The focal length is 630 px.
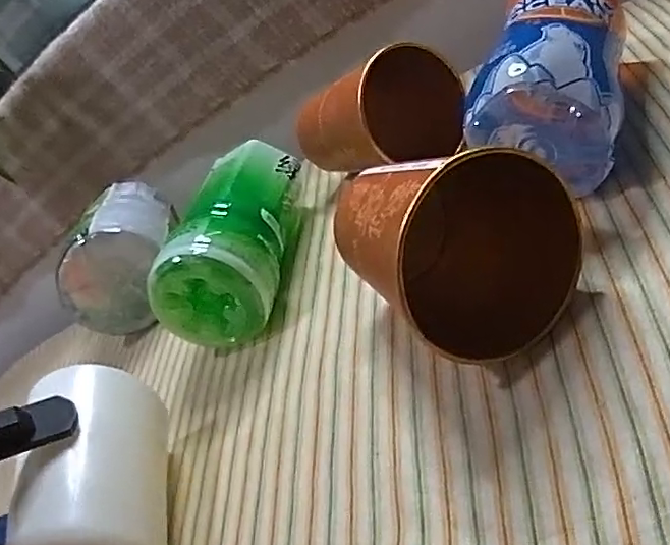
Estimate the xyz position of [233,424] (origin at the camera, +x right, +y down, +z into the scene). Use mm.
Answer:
(-49, 71, 291)

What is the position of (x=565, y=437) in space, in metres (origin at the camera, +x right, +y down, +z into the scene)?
(0.071, 0.050, 0.179)

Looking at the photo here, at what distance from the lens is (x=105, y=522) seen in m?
0.218

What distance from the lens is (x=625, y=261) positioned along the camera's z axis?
0.702 ft

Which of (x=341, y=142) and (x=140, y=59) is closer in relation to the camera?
(x=341, y=142)

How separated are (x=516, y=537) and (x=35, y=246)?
1.752ft

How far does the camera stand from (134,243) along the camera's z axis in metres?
0.396

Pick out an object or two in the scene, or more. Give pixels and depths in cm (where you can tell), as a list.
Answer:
- clear bottle (116, 260)
- green tea bottle (223, 260): 29.9 cm
- white cup (91, 494): 22.5 cm
- blue-orange bottle (549, 76): 22.2 cm

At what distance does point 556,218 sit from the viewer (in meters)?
0.213

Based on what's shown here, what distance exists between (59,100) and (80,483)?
356 mm

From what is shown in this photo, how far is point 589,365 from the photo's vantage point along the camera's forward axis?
0.192 meters

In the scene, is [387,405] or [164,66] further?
[164,66]

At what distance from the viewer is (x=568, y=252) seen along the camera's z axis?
0.704 ft

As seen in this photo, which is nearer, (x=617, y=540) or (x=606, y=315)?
(x=617, y=540)

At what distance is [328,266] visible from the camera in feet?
1.105

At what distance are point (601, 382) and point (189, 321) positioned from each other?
8.40 inches

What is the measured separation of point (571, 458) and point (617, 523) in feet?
0.089

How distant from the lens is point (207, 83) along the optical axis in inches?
18.37
